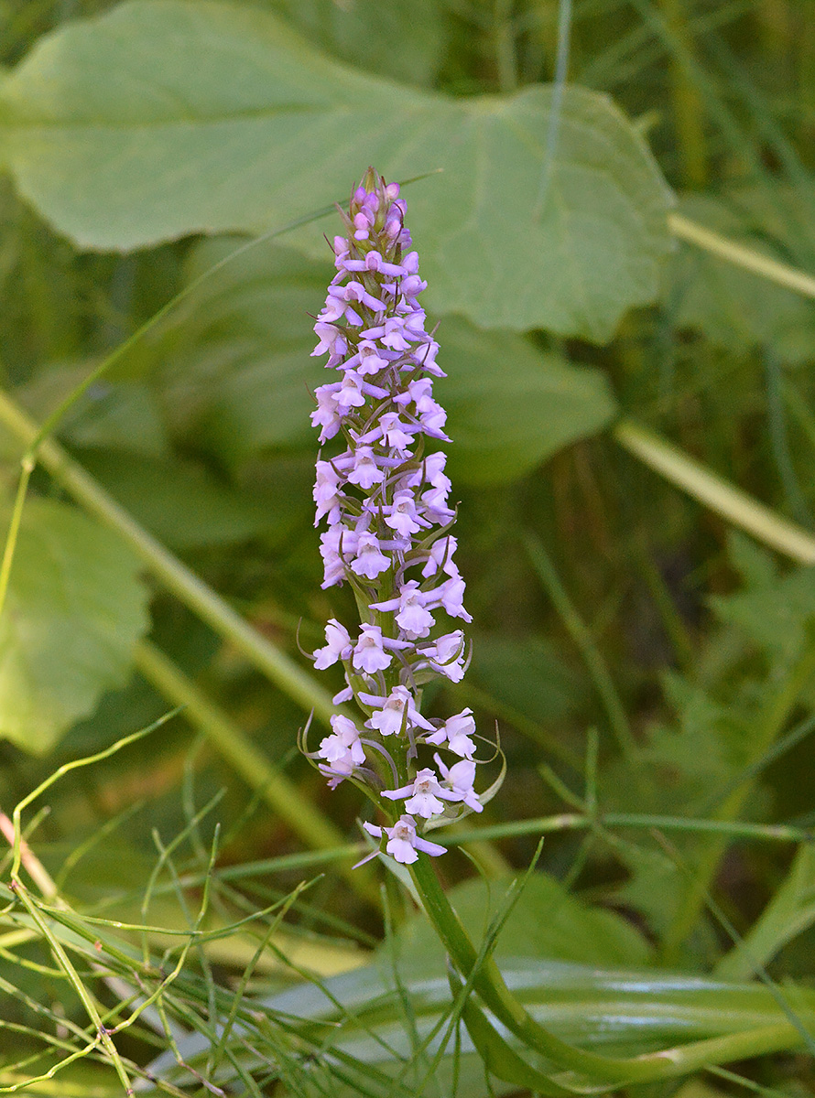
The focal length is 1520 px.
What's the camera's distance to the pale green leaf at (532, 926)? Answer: 268mm
